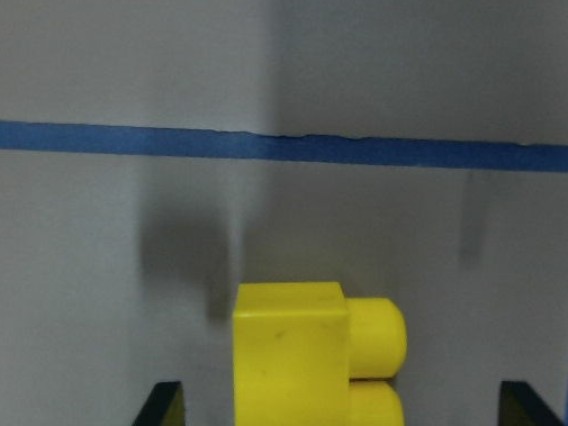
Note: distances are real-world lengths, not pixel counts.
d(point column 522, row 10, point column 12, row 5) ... 17.1 cm
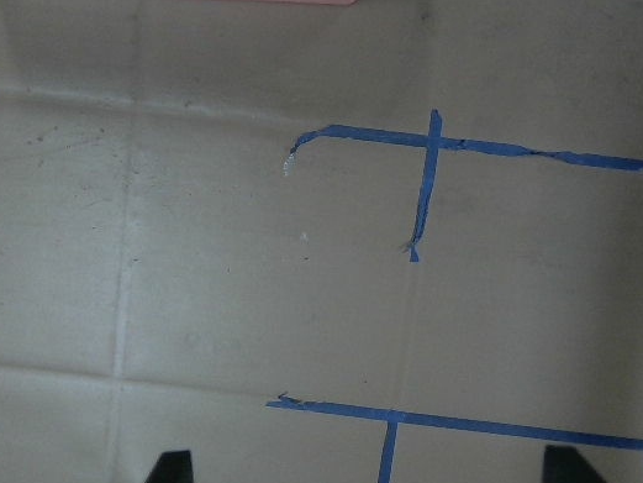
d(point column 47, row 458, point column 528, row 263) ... 45.6 cm
